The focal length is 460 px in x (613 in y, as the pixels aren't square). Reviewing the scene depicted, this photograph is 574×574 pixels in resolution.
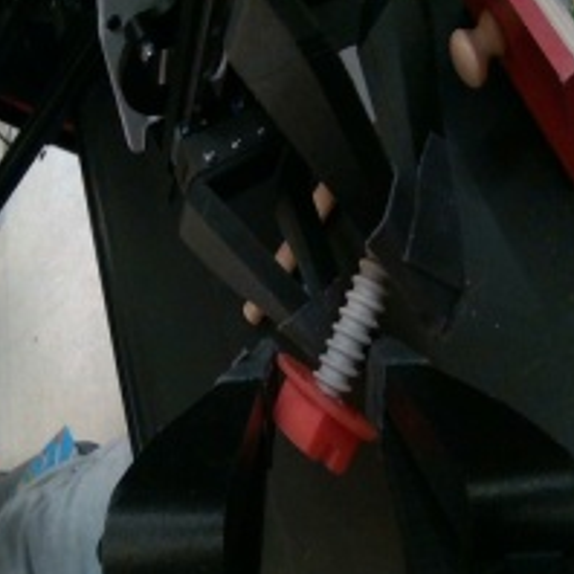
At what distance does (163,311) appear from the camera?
0.417 metres

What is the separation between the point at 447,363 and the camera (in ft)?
0.867

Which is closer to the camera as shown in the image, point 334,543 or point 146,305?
point 334,543

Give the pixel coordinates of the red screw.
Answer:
(320,418)

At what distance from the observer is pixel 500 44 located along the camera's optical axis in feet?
0.770

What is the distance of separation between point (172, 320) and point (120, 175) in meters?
0.165

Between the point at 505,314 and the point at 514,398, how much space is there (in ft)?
0.115

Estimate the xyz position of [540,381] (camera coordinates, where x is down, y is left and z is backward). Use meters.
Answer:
(0.037, -0.134, -0.235)

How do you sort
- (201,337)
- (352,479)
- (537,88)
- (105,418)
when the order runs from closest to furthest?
(537,88) < (352,479) < (201,337) < (105,418)

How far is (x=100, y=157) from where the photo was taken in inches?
20.89

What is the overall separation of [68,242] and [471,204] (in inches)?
55.54

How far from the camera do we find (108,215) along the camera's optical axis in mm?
496

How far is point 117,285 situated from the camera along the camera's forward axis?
0.464 m

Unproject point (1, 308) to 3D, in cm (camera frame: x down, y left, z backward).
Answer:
(5.7, 99.0, -158.1)

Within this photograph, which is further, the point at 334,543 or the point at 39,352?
the point at 39,352

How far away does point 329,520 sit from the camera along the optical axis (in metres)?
0.288

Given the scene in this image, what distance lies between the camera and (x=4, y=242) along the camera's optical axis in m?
1.662

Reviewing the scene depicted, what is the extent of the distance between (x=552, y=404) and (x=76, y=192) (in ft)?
4.936
